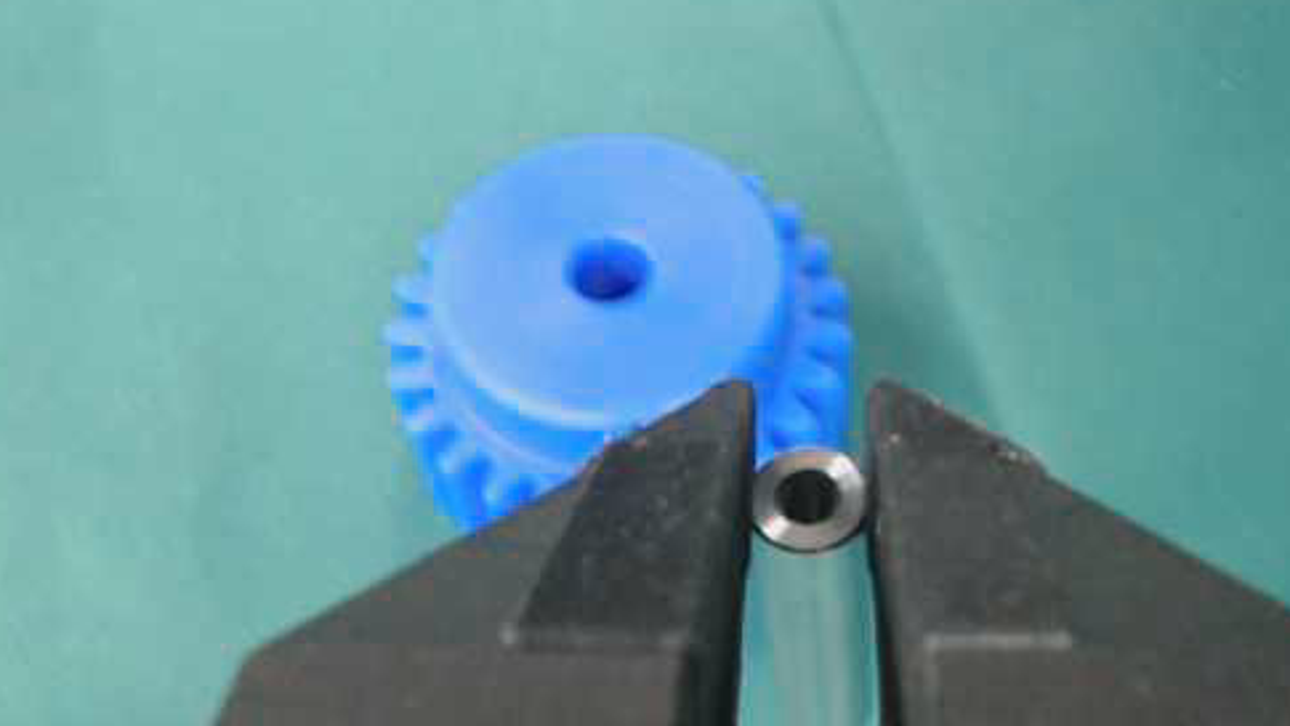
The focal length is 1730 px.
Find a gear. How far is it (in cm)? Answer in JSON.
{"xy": [613, 277], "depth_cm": 29.4}
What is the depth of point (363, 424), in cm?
31.8
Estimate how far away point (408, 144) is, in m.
0.35
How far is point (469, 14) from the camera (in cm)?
37.6
